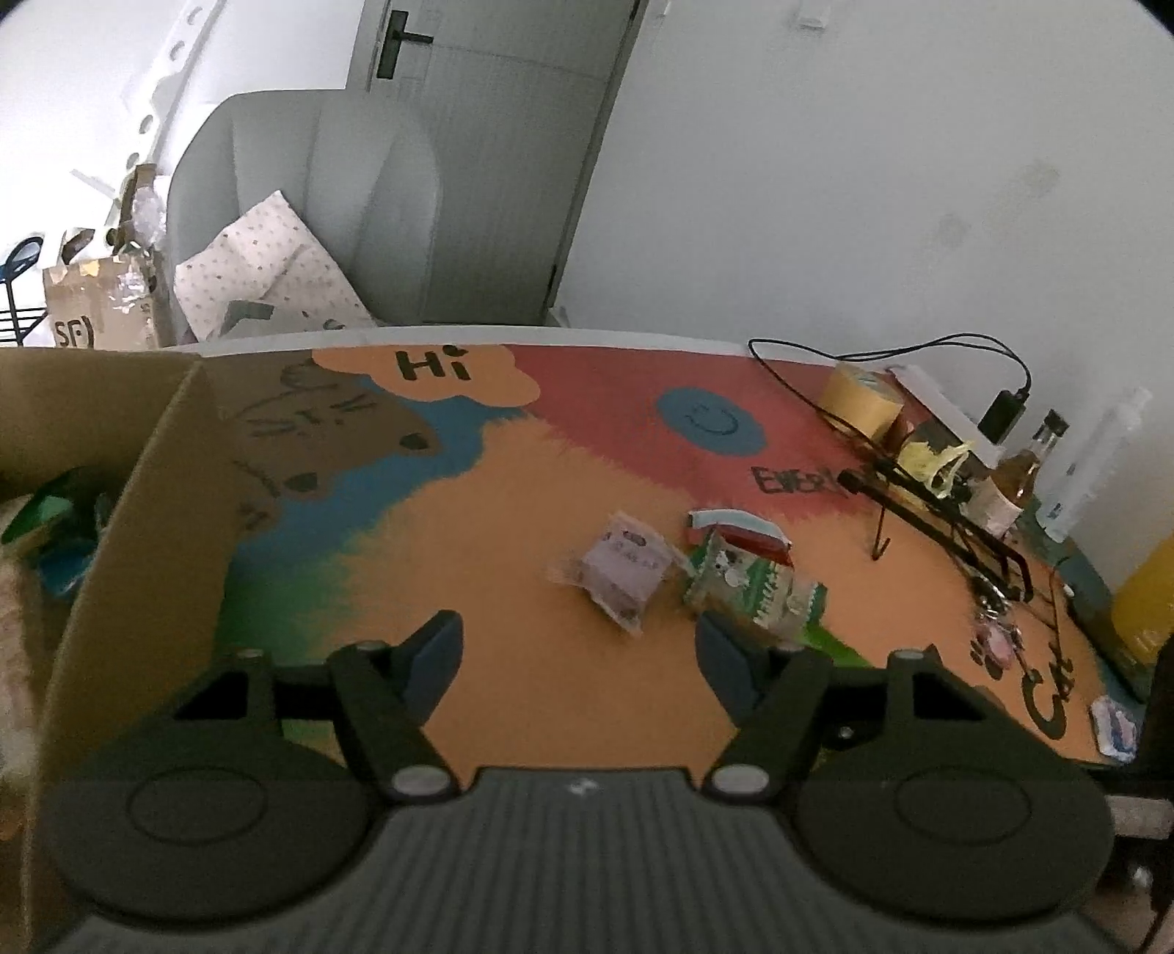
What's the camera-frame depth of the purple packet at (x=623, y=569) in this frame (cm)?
Roughly 25.3 cm.

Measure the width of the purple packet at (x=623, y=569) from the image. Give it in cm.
I'd estimate 3.7 cm.

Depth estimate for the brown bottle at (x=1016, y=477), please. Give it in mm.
Depth: 397 mm.

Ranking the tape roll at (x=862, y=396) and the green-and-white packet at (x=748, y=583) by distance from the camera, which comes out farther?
The tape roll lies farther out.

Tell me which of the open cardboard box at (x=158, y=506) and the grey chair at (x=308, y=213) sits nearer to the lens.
The open cardboard box is nearer.

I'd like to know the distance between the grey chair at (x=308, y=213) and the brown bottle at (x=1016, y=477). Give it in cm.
About 105.3 cm apart.

